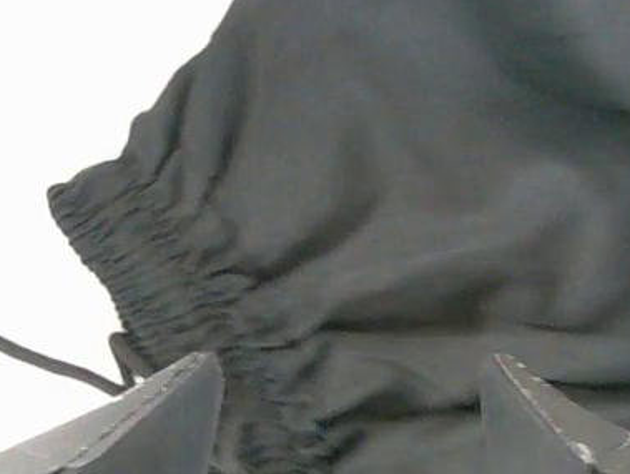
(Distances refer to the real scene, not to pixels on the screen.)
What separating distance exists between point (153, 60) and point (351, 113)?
6.2 cm

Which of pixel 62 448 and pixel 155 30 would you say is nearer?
pixel 62 448

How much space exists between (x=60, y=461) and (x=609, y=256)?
189mm

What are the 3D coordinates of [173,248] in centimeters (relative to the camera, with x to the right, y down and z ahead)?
(-4.5, 0.4, 21.7)

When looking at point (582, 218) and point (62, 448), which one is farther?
point (582, 218)

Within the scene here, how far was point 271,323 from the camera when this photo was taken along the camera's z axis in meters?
0.224

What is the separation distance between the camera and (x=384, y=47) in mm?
210

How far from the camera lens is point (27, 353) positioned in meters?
0.219

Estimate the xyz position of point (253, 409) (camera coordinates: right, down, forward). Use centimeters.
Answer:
(-2.2, 6.2, 23.0)

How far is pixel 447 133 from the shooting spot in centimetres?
21.6

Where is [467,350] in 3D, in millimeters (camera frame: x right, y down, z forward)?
(55, 41, 227)

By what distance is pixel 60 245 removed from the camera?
0.214 meters

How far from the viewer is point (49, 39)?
0.201m

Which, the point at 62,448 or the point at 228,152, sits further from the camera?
the point at 228,152

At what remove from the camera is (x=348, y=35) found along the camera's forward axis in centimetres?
20.9

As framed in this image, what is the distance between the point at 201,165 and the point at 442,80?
8.2cm

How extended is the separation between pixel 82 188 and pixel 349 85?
0.089 metres

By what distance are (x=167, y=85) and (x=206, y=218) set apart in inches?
1.65

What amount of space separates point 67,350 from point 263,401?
6.7 cm

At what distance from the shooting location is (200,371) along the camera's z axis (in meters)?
0.131

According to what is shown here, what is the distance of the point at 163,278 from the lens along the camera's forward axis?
0.219 meters
